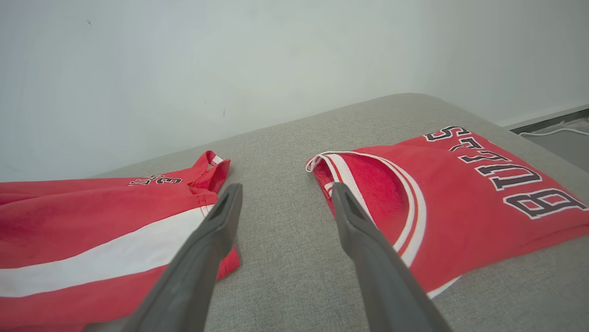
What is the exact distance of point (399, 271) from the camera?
0.207 feet

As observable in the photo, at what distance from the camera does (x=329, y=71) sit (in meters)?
0.53

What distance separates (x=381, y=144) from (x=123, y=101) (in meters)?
0.54

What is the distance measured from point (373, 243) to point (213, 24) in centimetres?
51.5

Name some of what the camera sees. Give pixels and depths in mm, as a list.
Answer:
- garment (106, 226): 223 mm
- jersey (460, 208): 177 mm

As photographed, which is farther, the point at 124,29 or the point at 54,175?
the point at 54,175

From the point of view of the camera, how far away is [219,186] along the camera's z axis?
0.922 ft

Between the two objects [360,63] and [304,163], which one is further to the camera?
[360,63]

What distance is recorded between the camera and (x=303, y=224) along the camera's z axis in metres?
0.21

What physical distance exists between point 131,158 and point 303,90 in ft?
1.53

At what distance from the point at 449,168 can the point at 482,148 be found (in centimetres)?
7.6

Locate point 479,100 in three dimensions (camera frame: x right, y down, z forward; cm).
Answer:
(55.0, -18.9, 64.9)

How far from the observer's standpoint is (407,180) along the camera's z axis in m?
0.20

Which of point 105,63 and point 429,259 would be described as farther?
point 105,63

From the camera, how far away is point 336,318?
0.515 ft

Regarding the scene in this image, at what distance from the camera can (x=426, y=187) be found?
0.627ft

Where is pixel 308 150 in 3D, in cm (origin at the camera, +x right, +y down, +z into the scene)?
(2.2, -2.0, 31.3)

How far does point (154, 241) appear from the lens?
21.4 cm
